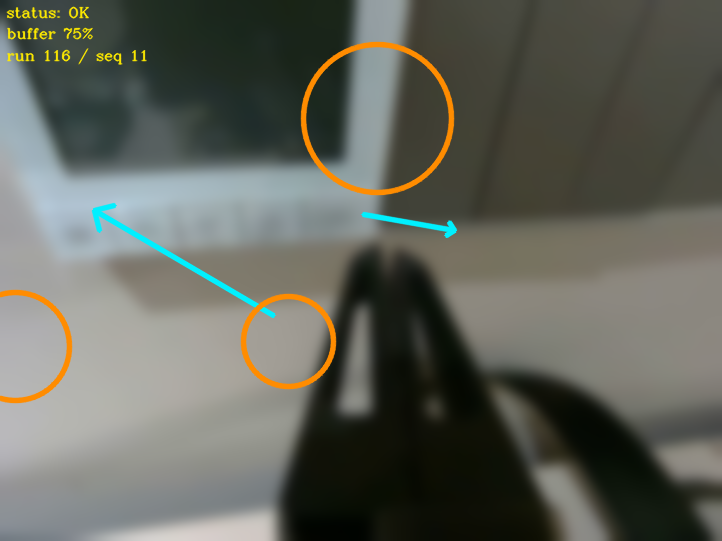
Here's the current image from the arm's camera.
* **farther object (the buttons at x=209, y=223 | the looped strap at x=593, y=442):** the looped strap
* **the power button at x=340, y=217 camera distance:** 13.9 cm
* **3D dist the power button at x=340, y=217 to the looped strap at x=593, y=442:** 19.1 cm
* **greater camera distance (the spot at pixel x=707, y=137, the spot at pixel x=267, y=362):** the spot at pixel x=267, y=362
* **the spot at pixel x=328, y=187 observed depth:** 13.2 cm
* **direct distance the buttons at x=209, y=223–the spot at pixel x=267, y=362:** 9.4 cm
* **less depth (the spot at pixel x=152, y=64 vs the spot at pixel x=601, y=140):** the spot at pixel x=152, y=64
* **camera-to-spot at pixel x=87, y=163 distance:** 11.4 cm
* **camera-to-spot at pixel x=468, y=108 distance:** 12.6 cm
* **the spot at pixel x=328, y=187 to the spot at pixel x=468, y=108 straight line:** 4.0 cm
